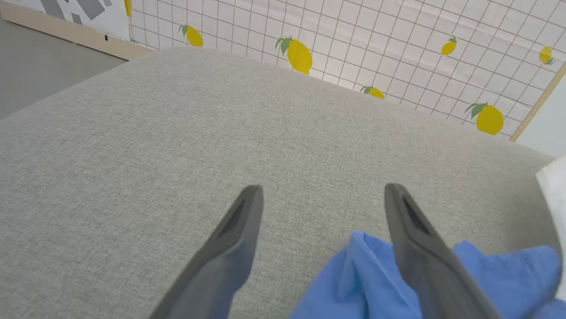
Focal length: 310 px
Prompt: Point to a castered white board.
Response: not in frame

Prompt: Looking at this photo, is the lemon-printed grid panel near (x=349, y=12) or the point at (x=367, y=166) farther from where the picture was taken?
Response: the lemon-printed grid panel near (x=349, y=12)

